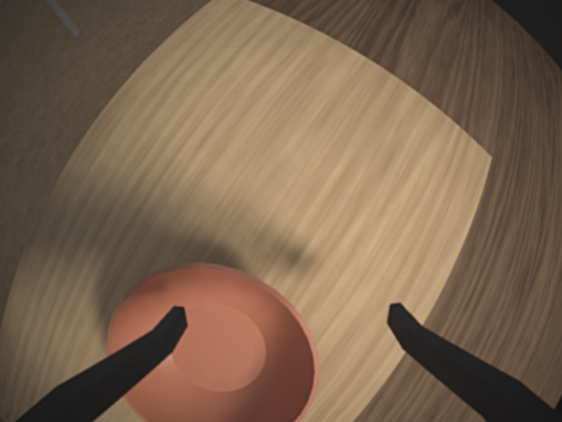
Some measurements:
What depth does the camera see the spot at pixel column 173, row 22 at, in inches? Roughly 46.2 in.
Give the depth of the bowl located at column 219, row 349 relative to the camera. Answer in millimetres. Depth: 165 mm.
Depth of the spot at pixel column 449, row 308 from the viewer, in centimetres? Estimated at 18.2 cm.
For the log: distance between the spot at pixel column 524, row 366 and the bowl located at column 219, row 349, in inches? Best guess: 13.1 in.
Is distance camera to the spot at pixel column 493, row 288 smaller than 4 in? no
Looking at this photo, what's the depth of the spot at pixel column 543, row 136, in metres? It's roughly 0.216 m from the lens.
